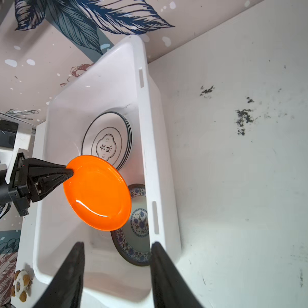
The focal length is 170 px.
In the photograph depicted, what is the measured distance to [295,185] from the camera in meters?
0.303

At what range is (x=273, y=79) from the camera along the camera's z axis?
0.345 m

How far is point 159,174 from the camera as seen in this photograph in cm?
24.4

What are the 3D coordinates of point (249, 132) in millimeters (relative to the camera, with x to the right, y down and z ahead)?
(160, -36, 343)

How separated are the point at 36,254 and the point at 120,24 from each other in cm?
52.4

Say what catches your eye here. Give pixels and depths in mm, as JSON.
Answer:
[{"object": "white plate", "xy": [106, 144], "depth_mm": 477}]

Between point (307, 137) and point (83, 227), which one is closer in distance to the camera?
point (307, 137)

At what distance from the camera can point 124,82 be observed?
16.70 inches

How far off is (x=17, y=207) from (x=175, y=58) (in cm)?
45.9

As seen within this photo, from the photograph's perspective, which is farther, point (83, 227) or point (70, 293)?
point (83, 227)

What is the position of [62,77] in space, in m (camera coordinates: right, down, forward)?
(-0.302, -0.237, 0.520)

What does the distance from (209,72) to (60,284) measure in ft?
1.397

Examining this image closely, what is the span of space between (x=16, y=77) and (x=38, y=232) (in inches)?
18.70

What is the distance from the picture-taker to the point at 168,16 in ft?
1.301

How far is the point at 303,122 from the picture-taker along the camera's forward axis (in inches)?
12.40

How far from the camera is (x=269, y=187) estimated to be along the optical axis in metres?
0.315

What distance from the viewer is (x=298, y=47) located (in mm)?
339

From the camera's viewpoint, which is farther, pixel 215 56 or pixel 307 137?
pixel 215 56
